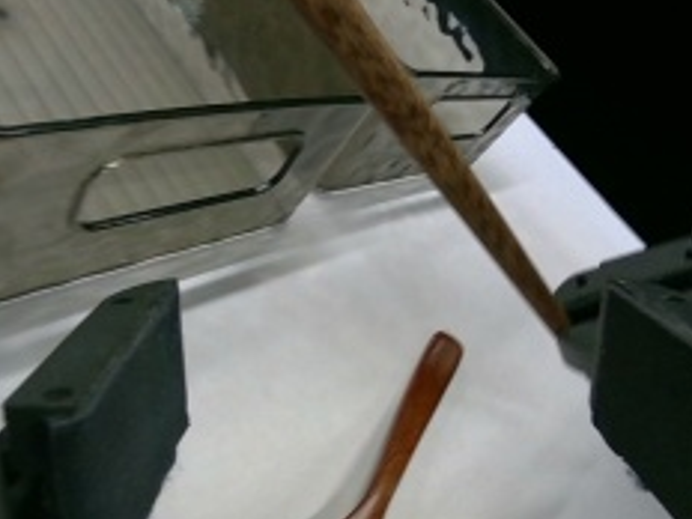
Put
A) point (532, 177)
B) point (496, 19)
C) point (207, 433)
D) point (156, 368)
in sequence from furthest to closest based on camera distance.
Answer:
point (532, 177), point (496, 19), point (207, 433), point (156, 368)

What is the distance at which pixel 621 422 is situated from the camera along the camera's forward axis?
3.60 inches

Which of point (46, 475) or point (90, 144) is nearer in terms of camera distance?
point (46, 475)

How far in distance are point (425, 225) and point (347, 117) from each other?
125 millimetres

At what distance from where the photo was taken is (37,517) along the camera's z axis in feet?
0.214

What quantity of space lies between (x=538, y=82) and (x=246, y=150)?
20.5 centimetres

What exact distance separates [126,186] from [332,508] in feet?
0.409

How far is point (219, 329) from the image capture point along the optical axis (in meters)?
0.234

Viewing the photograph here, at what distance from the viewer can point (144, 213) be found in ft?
0.675

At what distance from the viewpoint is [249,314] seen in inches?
9.67

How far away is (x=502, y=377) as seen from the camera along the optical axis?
12.01 inches

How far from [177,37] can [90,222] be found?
16.0 centimetres

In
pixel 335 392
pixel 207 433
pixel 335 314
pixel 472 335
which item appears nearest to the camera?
pixel 207 433

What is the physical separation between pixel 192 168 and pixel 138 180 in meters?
0.019

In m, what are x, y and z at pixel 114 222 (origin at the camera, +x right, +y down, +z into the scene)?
(-0.071, -0.011, 0.197)

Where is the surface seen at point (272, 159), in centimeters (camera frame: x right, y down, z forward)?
(-2.6, -3.6, 23.3)

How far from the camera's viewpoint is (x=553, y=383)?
32.6 centimetres

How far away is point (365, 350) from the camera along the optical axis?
0.267 meters

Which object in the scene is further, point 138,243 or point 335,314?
point 335,314

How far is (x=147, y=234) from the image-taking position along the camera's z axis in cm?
21.5

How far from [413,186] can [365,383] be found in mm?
145

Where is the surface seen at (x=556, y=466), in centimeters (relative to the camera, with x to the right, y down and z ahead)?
(9.4, 9.3, 28.8)

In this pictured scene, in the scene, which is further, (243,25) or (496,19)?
(496,19)
